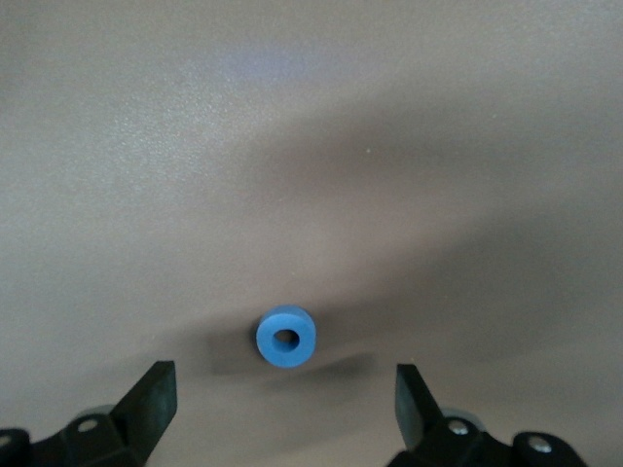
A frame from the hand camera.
> What's the distance to the surface at (240, 448) from the camera position?
The surface at (240, 448) is at a depth of 176 millimeters.
> What's the straight distance from the surface at (28, 31) over to the surface at (353, 69)?
The distance of the surface at (28, 31) from the surface at (353, 69) is about 120 millimeters.
> Is distance camera to the surface at (600, 205) smaller than 70 millimeters?
no
> Compute the depth of the surface at (353, 69) in camera coordinates.
The distance from the camera to the surface at (353, 69) is 137 millimeters.
> How far apart are the surface at (600, 205) and the surface at (240, 448) in real space, point to point?
In the real scene, the surface at (600, 205) and the surface at (240, 448) are separated by 187 millimeters, point to point.
> Distance between the surface at (525, 71) and the surface at (593, 442) please
As the crow flies, the surface at (525, 71) to the surface at (593, 442) is 166 millimeters.
> What's the camera's distance to the surface at (593, 442)?
Judging by eye, the surface at (593, 442) is 171 millimeters from the camera.
> For this photo, is the surface at (563, 322) or the surface at (525, 71) closer to the camera?
When the surface at (563, 322) and the surface at (525, 71) are compared by distance to the camera, the closer is the surface at (525, 71).
